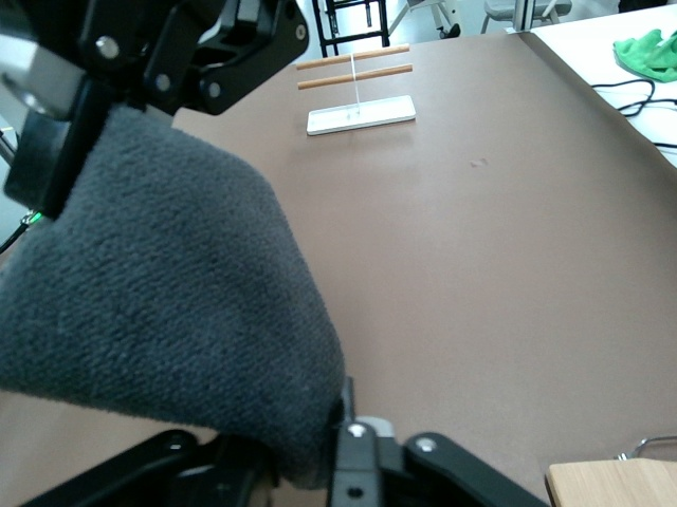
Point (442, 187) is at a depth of 70.4cm.
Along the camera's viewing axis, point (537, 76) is 96.6cm out.
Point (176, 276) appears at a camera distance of 10.0cm.
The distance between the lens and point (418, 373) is 45.7cm.
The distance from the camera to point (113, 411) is 9.7cm.
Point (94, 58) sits 11.9cm from the camera.
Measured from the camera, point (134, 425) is 46.5cm away.
